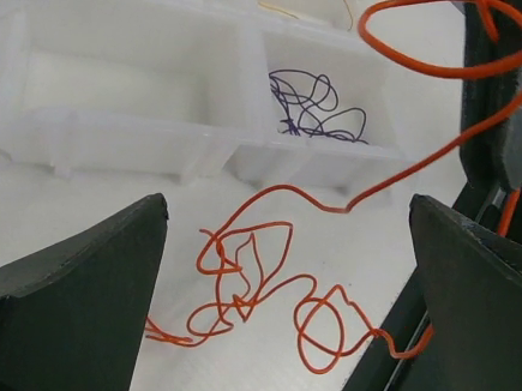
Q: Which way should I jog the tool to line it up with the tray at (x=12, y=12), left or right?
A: left
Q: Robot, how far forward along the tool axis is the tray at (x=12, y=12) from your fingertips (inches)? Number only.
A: 7.8
